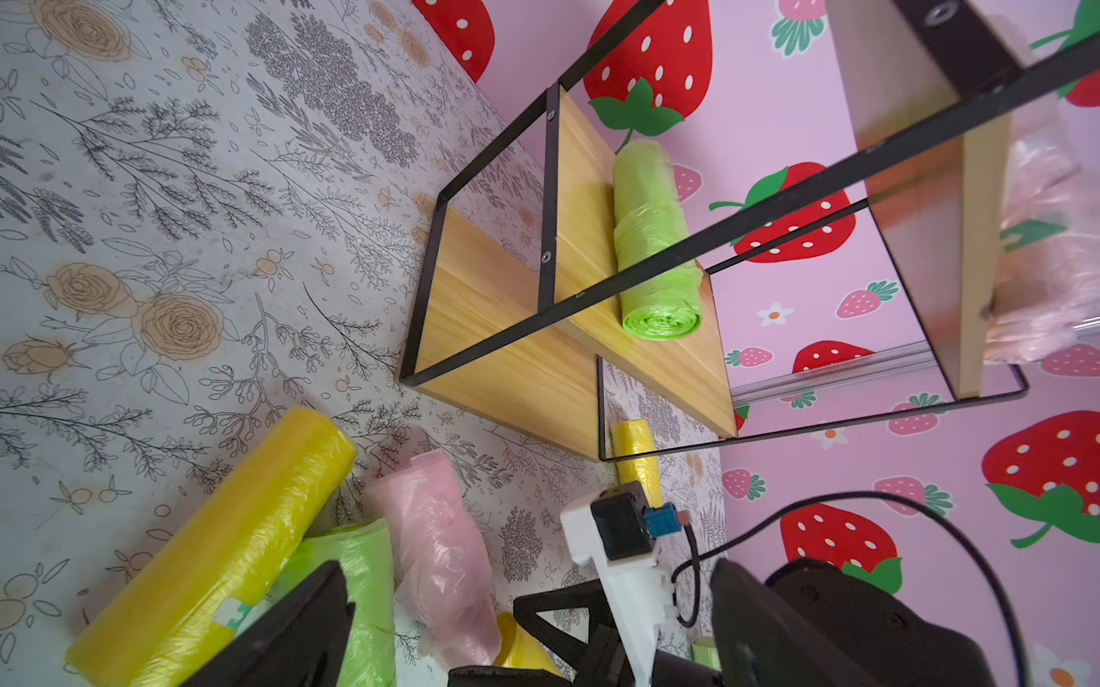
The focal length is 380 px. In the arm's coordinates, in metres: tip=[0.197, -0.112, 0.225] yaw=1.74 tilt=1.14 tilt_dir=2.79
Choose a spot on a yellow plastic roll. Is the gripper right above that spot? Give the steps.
Yellow plastic roll: pixel (173, 619)
Where the gripper would land: (291, 562)
Offset right in the image ≈ -0.044 m
Offset up in the image ≈ -0.021 m
Image right, in the arm's axes = (cos(yaw), sin(yaw)) = (cos(1.74), sin(1.74)) = (-0.168, 0.986)
Image up, in the arm's axes = (-sin(yaw), cos(yaw)) = (-0.986, -0.168)
Move = offset right · image right + offset up · image up = -0.044 · (-0.168, 0.986) + (-0.021) · (-0.986, -0.168) = (0.028, -0.040) m
Target = tip + move = (0.197, -0.112) + (0.028, -0.040) = (0.225, -0.152) m
Distance to move = √(0.028² + (-0.040)²) = 0.049 m
Lined up (within 0.02 m)? 0.049 ≥ 0.02, so no
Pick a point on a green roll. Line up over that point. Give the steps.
Green roll: pixel (662, 306)
Where the gripper would land: (291, 562)
Offset right in the image ≈ 0.128 m
Offset up in the image ≈ 0.134 m
Image right, in the arm's axes = (cos(yaw), sin(yaw)) = (cos(1.74), sin(1.74)) = (-0.168, 0.986)
Image up, in the arm's axes = (-sin(yaw), cos(yaw)) = (-0.986, -0.168)
Move = offset right · image right + offset up · image up = 0.128 · (-0.168, 0.986) + 0.134 · (-0.986, -0.168) = (-0.154, 0.104) m
Target = tip + move = (0.197, -0.112) + (-0.154, 0.104) = (0.043, -0.008) m
Distance to move = √((-0.154)² + 0.104²) = 0.186 m
Lined up already (within 0.02 m)? 0.186 ≥ 0.02, so no
